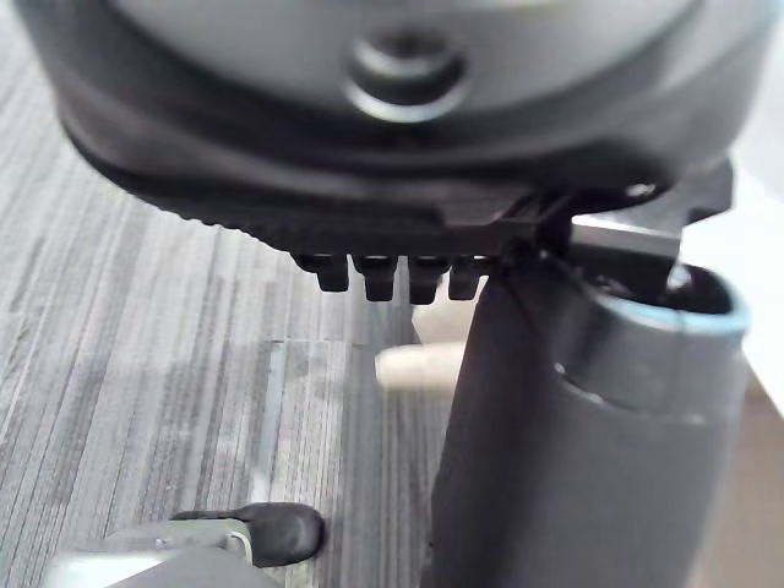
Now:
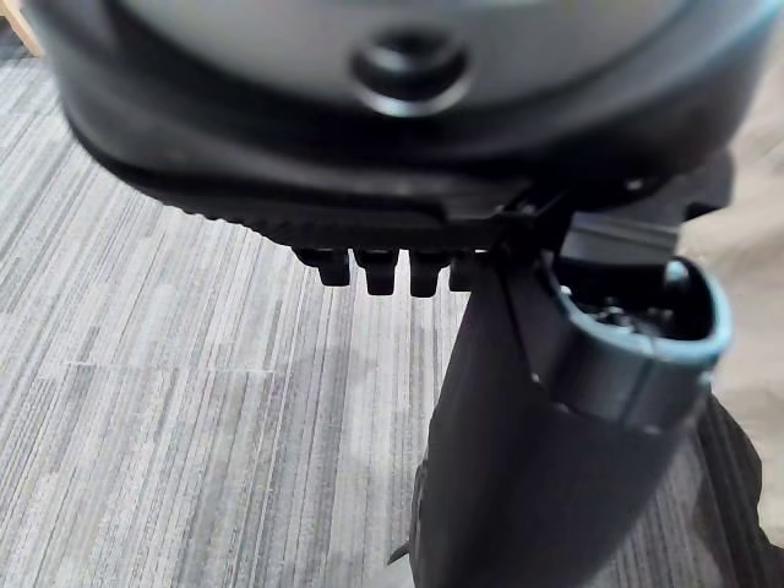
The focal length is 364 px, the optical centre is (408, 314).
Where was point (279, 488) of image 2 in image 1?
[16, 441]
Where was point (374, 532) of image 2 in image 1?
[128, 484]
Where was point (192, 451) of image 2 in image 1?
out of view
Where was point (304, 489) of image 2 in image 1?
[47, 443]
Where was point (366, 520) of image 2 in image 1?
[120, 472]
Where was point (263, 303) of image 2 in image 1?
[25, 238]
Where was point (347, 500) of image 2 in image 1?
[99, 453]
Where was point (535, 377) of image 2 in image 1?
on the gripper
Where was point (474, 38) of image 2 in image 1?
on the gripper
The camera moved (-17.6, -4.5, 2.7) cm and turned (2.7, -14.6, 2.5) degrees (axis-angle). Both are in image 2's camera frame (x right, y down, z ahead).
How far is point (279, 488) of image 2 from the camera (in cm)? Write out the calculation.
Same point in image 1: (16, 441)
Lens distortion: too large to triangulate
Depth ≈ 52.7 cm
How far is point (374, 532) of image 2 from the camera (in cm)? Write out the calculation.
Same point in image 1: (128, 484)
Lens distortion: small
Corrected for the turn = (128, 484) rotated by (-2.7, 14.6, -2.5) degrees = (256, 489)
Disparity in x = 256 - 374 = -118 px
Pixels from centre = 256 - 408 = -152 px
Depth = (focal length · move right - pixels from centre · move ahead) / disparity = (364 · (-17.6) - (-152) · 2.7) / (-118) = (-6406.4 - (-410.4)) / (-118) = -5996 / (-118) = 50.8 cm
